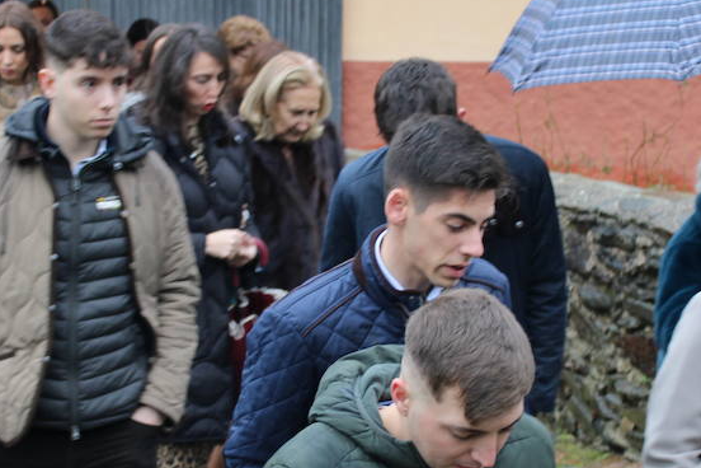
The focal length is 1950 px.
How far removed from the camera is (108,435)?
5343 mm

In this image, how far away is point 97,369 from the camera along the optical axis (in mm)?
5263

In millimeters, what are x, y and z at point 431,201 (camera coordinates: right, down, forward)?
(167, -67, 4031)

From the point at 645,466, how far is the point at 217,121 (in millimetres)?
2813

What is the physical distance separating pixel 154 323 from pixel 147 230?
27cm

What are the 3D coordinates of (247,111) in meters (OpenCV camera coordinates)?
(-0.37, -0.44, 6.99)

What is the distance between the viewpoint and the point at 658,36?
16.3 ft

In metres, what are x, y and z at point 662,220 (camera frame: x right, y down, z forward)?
(1.36, -0.06, 8.50)

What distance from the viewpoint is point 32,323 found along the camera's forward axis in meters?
5.18

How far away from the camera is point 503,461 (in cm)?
334

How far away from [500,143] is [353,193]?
607mm

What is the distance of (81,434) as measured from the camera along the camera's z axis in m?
5.30

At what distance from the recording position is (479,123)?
17.3 meters

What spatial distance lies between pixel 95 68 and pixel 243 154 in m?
1.74

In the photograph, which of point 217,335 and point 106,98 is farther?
point 217,335

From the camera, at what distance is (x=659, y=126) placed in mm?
17651

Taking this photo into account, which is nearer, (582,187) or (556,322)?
(556,322)

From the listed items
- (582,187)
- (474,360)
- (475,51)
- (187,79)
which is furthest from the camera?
(475,51)

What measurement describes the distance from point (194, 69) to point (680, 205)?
3.00m

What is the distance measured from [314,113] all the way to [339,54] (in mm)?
10736

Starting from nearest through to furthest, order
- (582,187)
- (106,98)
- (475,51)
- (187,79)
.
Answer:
(106,98) < (187,79) < (582,187) < (475,51)

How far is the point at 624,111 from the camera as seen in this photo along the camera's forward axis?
17616 millimetres

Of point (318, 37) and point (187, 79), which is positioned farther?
point (318, 37)
